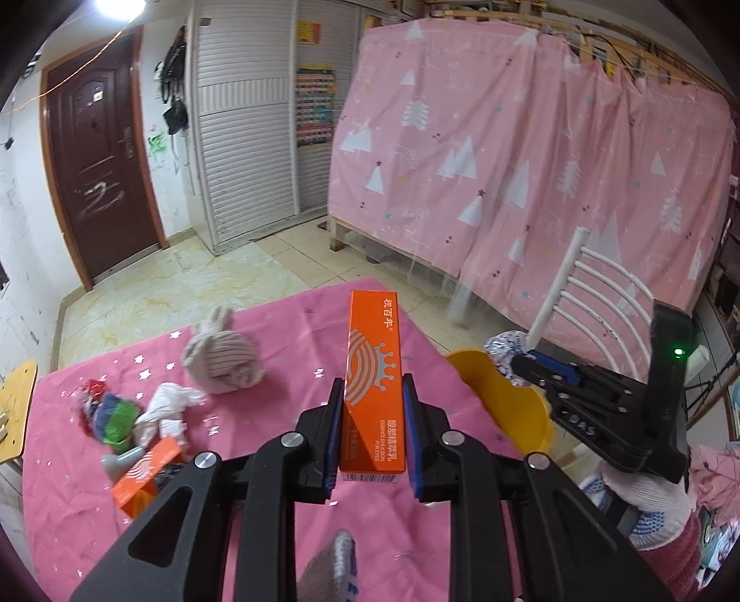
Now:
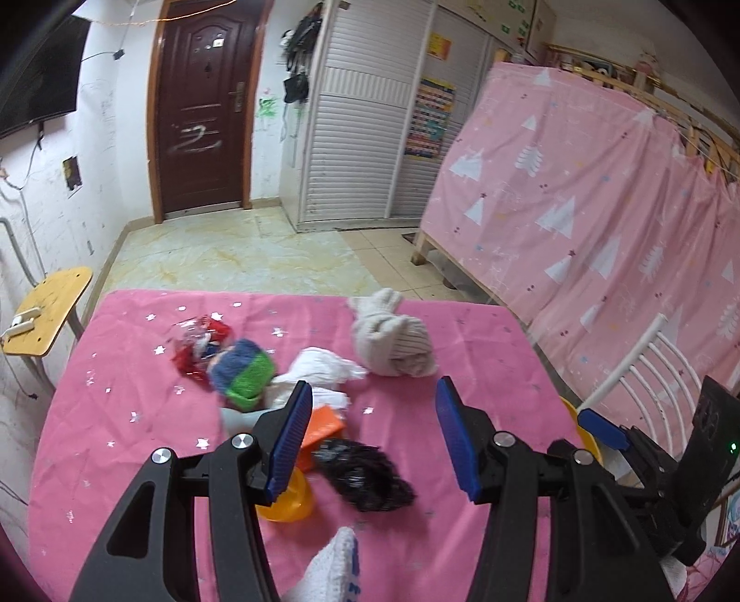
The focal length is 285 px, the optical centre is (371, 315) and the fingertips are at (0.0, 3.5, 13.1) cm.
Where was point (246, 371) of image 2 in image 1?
[111, 420]
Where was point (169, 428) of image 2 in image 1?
[87, 481]
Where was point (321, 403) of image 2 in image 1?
[165, 433]
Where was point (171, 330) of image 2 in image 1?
[70, 401]
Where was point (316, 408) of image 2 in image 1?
[162, 439]
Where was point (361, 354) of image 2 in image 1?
[192, 379]
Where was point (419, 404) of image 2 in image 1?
[259, 413]
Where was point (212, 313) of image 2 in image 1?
[100, 376]
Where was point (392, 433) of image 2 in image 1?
[234, 448]
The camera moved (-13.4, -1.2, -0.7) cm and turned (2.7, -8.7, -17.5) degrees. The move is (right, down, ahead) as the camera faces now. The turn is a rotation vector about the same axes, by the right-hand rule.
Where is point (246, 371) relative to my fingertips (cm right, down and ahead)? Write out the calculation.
Match in image 1: (111, 420)
Lens distortion: too large to triangulate
Depth by eye: about 20.4 cm
Right of the camera: about -9.8 cm
Down from the camera: about 4.4 cm
Offset = (right, down, depth) - fingertips = (-9.8, 4.4, 20.4) - (0.0, 3.5, 13.1) = (-9.8, 0.9, 7.3) cm
Is that point where the fingertips would close? no
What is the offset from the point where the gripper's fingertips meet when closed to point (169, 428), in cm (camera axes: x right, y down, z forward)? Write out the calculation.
Match in image 1: (87, 481)
Lens distortion: too large to triangulate
Depth by eye: about 17.7 cm
Right of the camera: about -16.7 cm
Down from the camera: about 9.3 cm
Offset = (right, down, depth) - fingertips = (-16.7, 9.3, 17.7) - (0.0, 3.5, 13.1) = (-16.7, 5.8, 4.6) cm
Is that point where the fingertips would close? no
